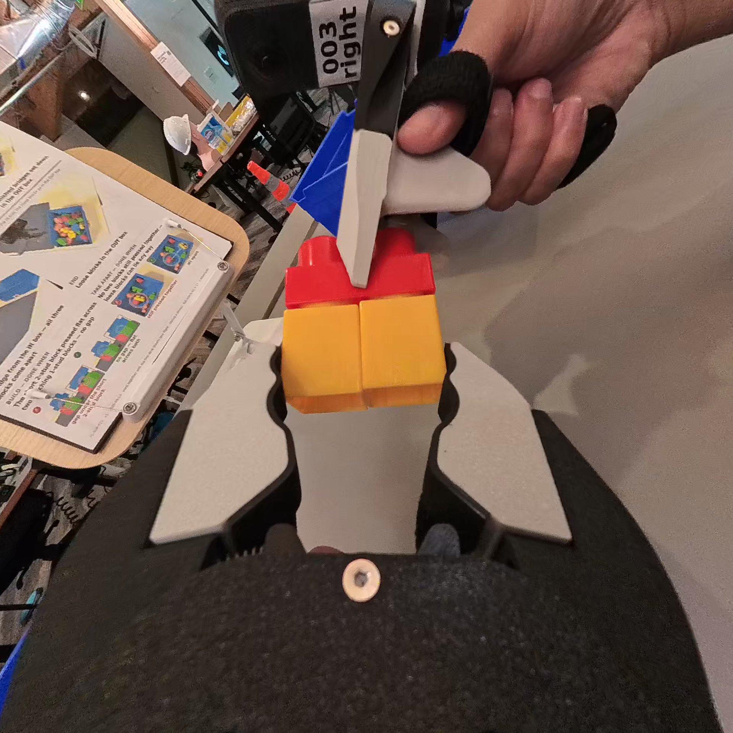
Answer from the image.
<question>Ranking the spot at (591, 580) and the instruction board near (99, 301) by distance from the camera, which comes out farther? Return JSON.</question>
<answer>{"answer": "instruction board near (99, 301)"}</answer>
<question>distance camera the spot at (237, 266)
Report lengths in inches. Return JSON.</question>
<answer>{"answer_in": 15.9}</answer>
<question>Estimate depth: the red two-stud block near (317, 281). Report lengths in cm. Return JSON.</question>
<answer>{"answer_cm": 12.9}</answer>
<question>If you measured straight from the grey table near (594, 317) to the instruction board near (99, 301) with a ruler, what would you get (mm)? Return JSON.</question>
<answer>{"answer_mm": 473}</answer>
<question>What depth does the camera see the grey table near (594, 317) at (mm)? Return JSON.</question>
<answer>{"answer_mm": 211}</answer>
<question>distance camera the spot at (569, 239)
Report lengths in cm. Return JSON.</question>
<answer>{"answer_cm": 25.1}</answer>
